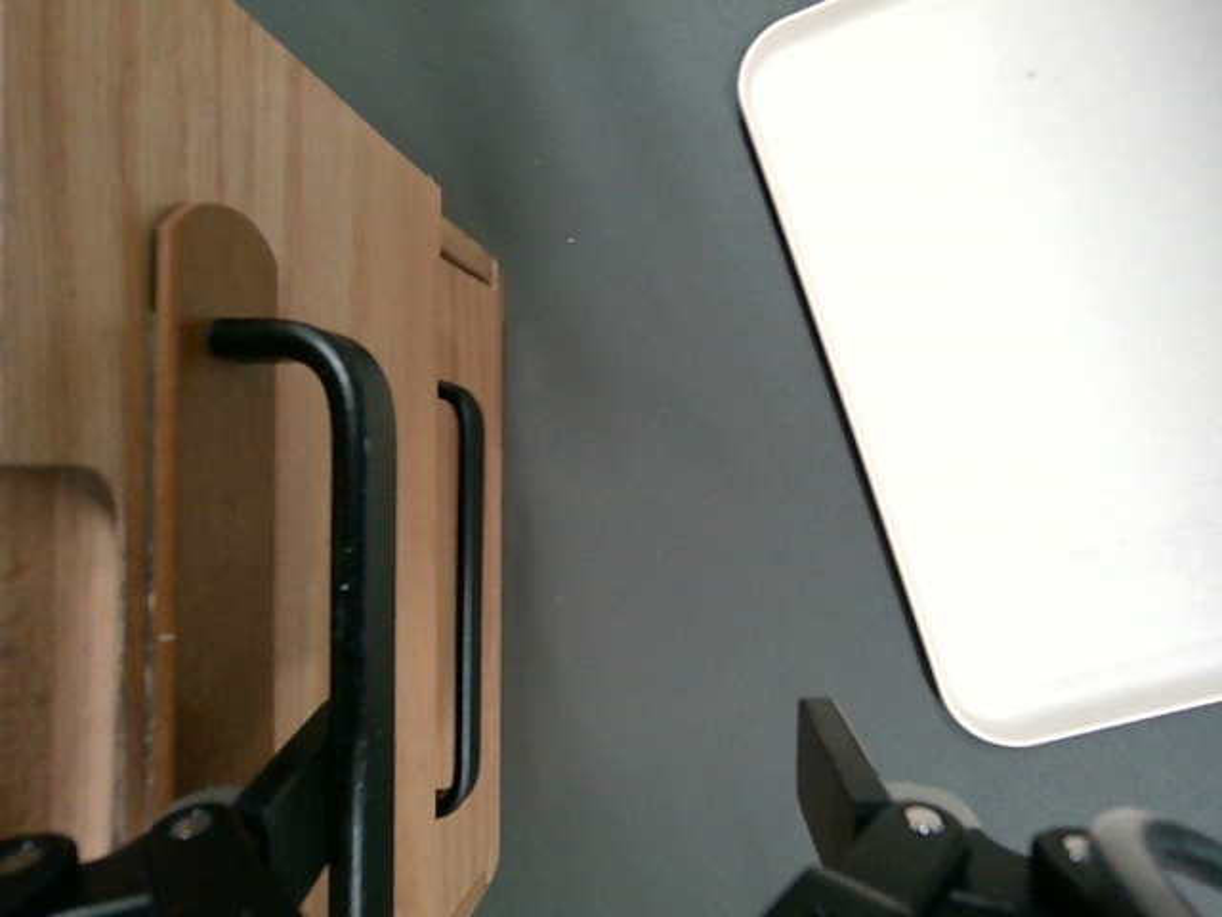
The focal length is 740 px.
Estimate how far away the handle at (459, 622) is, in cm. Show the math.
True span ≈ 16.2 cm
Opposite edges: (459, 807), (461, 386)
Span in pixels = √((461 − 459)² + (807 − 386)²) = 421 px
Depth = focal length × true span / span in pixels = 740 × 16.2 / 421 = 28.5 cm
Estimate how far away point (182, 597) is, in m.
0.143
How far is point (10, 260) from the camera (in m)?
0.117
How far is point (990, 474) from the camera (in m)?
0.368
